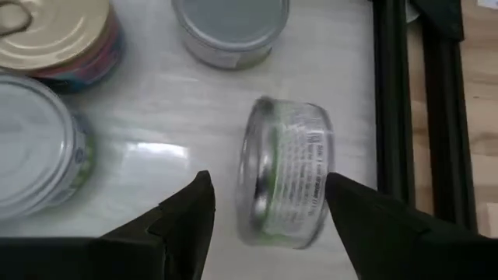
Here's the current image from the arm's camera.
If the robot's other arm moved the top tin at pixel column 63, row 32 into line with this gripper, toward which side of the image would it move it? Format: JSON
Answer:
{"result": "right"}
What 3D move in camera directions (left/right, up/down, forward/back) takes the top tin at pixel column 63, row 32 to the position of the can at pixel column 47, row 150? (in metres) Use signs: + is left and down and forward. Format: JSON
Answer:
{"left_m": 0.008, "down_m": 0.069, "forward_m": -0.001}
